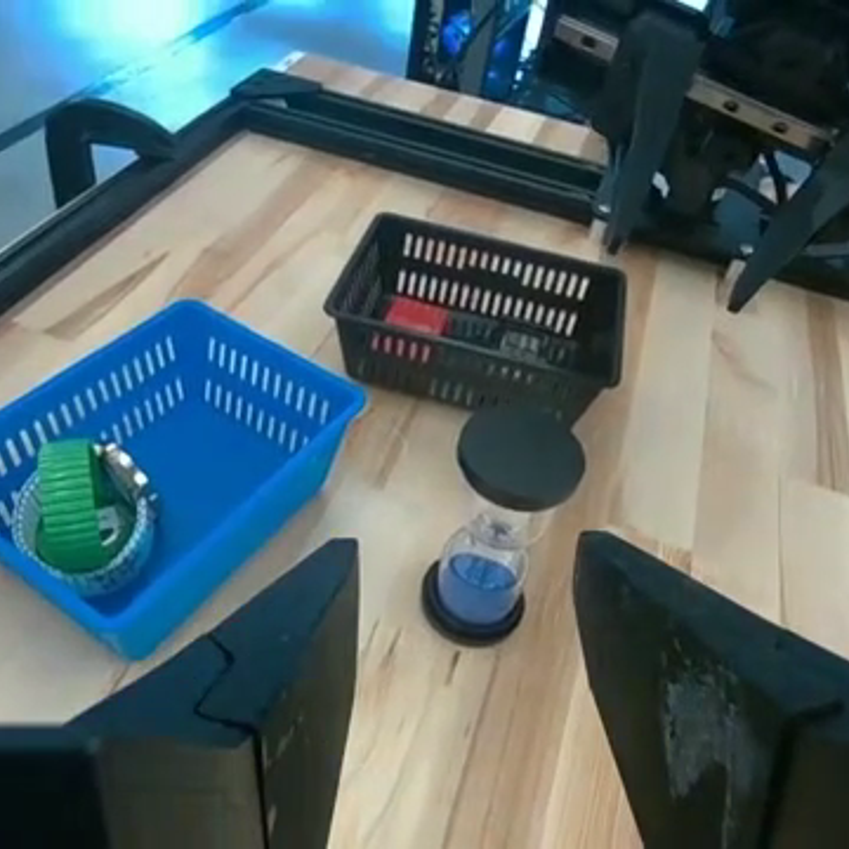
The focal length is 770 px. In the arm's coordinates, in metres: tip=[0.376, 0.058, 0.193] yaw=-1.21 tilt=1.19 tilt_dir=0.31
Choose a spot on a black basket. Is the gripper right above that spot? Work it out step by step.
Black basket: at (524, 305)
Spot straight below the gripper: below the picture
Gap right in the picture: about 0.082 m
Gap up in the picture: about 0.338 m
Picture right, in the arm's axes = (cos(yaw), sin(yaw)) = (cos(-1.21), sin(-1.21)) = (0.353, -0.936)
Picture up, in the arm's axes = (-sin(yaw), cos(yaw)) = (0.936, 0.353)
Move = gap right * picture right + gap up * picture up = 0.082 * (0.353, -0.936) + 0.338 * (0.936, 0.353) = (0.345, 0.043) m
Goal = tip + move = (0.376, 0.058) + (0.345, 0.043) = (0.721, 0.101) m
Length of the move = sqrt(0.345^2 + 0.043^2) = 0.348 m
Lined up (within 0.02 m)? 0.348 >= 0.02, so no
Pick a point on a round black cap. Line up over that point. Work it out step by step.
Round black cap: at (520, 446)
Spot straight below the gripper: below the picture
Gap right in the picture: about 0.041 m
Gap up in the picture: about 0.132 m
Picture right, in the arm's axes = (cos(yaw), sin(yaw)) = (cos(-1.21), sin(-1.21)) = (0.353, -0.936)
Picture up, in the arm's axes = (-sin(yaw), cos(yaw)) = (0.936, 0.353)
Move = gap right * picture right + gap up * picture up = 0.041 * (0.353, -0.936) + 0.132 * (0.936, 0.353) = (0.138, 0.008) m
Goal = tip + move = (0.376, 0.058) + (0.138, 0.008) = (0.514, 0.066) m
Length of the move = sqrt(0.138^2 + 0.008^2) = 0.138 m
Already lined up (within 0.02 m)? 0.138 >= 0.02, so no
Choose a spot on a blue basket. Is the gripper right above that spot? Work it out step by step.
Blue basket: at (229, 413)
Spot straight below the gripper: below the picture
Gap right in the picture: about -0.082 m
Gap up in the picture: about 0.232 m
Picture right, in the arm's axes = (cos(yaw), sin(yaw)) = (cos(-1.21), sin(-1.21)) = (0.353, -0.936)
Picture up, in the arm's axes = (-sin(yaw), cos(yaw)) = (0.936, 0.353)
Move = gap right * picture right + gap up * picture up = -0.082 * (0.353, -0.936) + 0.232 * (0.936, 0.353) = (0.188, 0.159) m
Goal = tip + move = (0.376, 0.058) + (0.188, 0.159) = (0.564, 0.217) m
Length of the move = sqrt(0.188^2 + 0.159^2) = 0.246 m
Lined up (within 0.02 m)? 0.246 >= 0.02, so no
